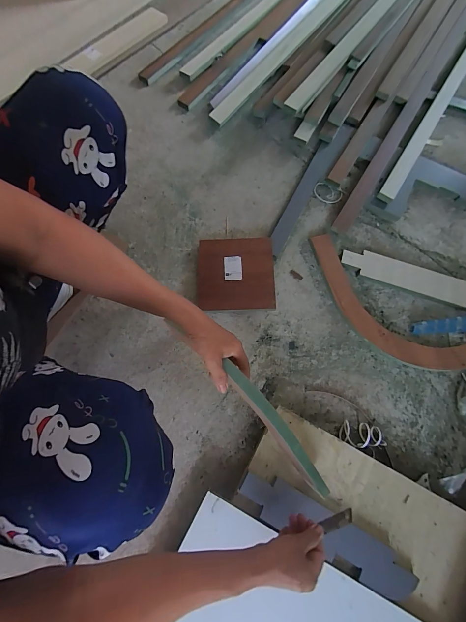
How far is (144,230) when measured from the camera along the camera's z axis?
69.6cm

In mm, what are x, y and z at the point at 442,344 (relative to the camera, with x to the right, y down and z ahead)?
(476, 75, 639)

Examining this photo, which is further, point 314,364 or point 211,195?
point 211,195

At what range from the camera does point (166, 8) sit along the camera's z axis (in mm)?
835

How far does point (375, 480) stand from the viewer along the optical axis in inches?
20.60

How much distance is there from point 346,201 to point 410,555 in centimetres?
75.3

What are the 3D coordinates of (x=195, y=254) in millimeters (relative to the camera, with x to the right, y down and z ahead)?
(-91, -136, 680)

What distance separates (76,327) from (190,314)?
1.199 ft

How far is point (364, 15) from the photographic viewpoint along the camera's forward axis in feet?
2.60

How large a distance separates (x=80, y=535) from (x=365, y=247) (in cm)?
74.2

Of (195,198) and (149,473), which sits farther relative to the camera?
(195,198)

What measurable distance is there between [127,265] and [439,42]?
1.17m

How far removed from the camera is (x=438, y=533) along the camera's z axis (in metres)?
0.50

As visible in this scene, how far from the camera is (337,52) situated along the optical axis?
0.75 m

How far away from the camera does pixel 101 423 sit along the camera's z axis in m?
0.23

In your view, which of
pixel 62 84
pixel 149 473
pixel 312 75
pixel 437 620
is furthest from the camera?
pixel 312 75

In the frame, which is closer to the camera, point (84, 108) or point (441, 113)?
point (84, 108)

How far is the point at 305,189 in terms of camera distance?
0.74 m

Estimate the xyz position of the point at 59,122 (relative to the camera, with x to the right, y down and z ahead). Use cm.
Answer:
(-18.7, -20.3, 30.3)

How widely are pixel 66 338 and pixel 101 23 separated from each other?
3.152 ft

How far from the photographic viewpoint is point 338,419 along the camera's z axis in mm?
588

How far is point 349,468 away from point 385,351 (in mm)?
256

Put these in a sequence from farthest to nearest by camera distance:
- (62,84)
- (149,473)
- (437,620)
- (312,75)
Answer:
1. (312,75)
2. (437,620)
3. (62,84)
4. (149,473)
